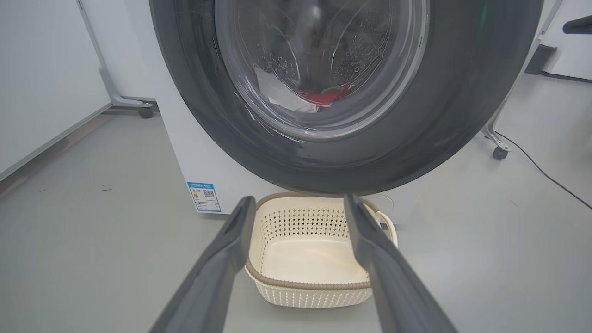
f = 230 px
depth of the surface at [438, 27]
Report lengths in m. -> 0.271 m
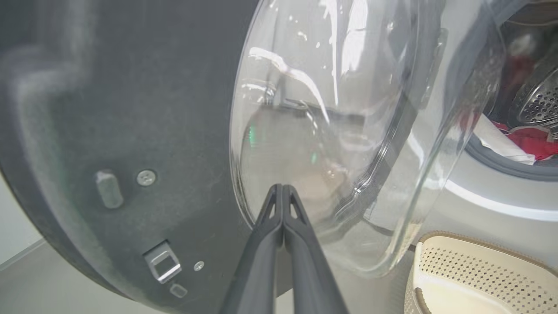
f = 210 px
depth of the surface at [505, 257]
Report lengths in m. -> 0.337 m
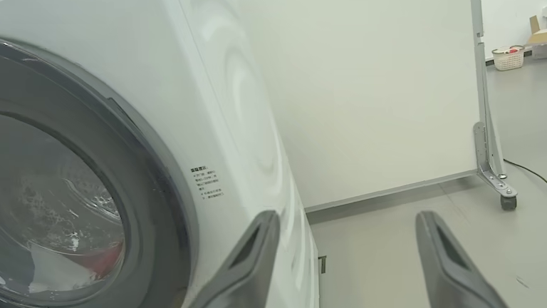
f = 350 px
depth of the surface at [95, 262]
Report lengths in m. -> 0.521 m
